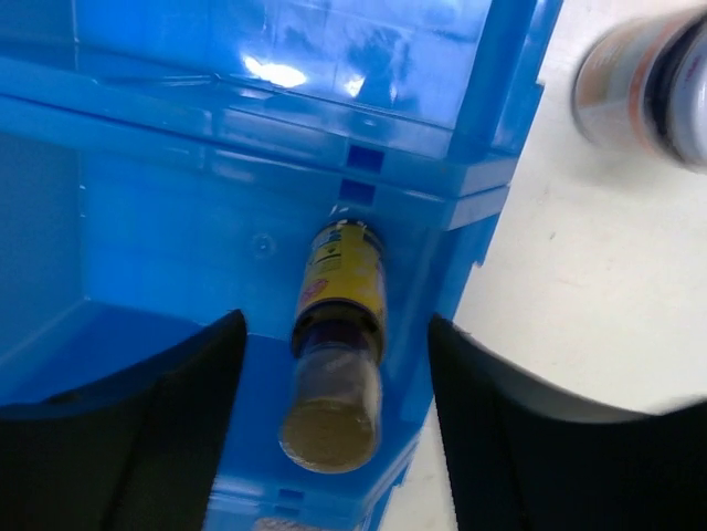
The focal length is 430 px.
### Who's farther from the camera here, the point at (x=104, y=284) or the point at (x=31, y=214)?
Between the point at (x=104, y=284) and the point at (x=31, y=214), the one lying at greater depth is the point at (x=104, y=284).

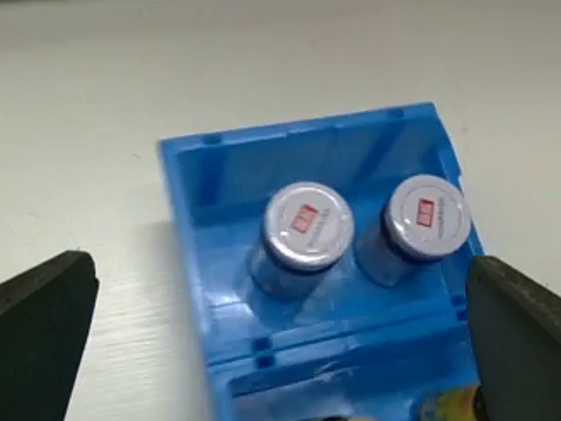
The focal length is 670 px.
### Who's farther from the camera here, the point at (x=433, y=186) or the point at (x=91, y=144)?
Between the point at (x=433, y=186) and the point at (x=91, y=144), the one lying at greater depth is the point at (x=91, y=144).

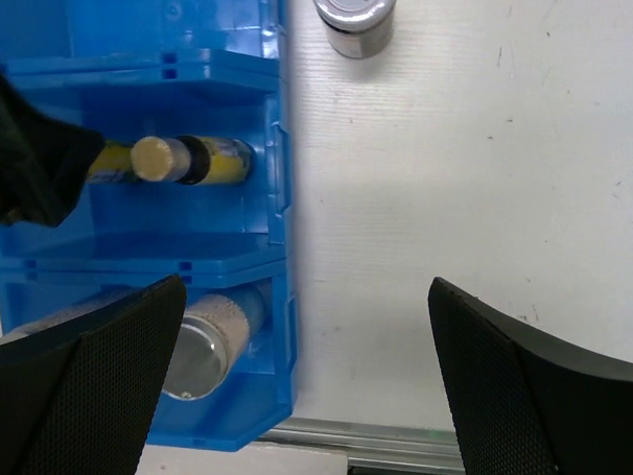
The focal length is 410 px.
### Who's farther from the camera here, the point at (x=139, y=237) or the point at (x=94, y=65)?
Between the point at (x=139, y=237) and the point at (x=94, y=65), the one lying at greater depth is the point at (x=139, y=237).

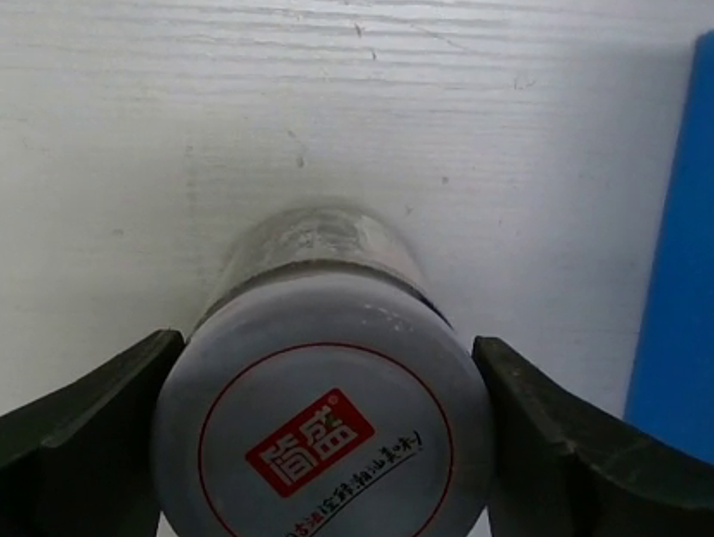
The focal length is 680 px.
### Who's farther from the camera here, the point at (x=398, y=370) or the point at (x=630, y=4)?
Between the point at (x=398, y=370) and the point at (x=630, y=4), the one lying at greater depth is the point at (x=630, y=4).

